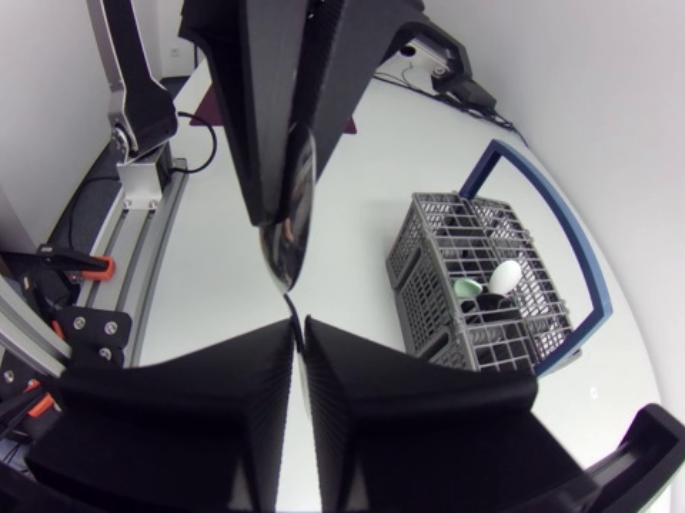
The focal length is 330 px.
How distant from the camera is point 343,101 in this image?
71mm

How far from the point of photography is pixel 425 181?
1.916 ft

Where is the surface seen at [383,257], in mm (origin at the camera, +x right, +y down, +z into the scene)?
(56, 1, 445)

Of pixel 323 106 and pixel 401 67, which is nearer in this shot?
pixel 323 106

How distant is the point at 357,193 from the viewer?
1.705 ft

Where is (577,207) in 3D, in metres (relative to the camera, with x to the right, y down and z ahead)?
(0.620, -0.116, 0.680)

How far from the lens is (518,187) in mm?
658

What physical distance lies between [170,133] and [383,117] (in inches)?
20.81

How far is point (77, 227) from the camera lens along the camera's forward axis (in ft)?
3.806

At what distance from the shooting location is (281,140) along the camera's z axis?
0.066 m

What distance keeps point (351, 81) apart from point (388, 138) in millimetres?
631

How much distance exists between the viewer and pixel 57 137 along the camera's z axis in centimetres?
99.2

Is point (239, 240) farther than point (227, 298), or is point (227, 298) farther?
point (239, 240)

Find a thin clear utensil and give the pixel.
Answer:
[286,255]

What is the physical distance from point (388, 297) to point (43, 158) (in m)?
1.532

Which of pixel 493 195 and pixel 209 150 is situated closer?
pixel 209 150

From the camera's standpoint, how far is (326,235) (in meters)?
0.448

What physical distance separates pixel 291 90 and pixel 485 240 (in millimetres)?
310
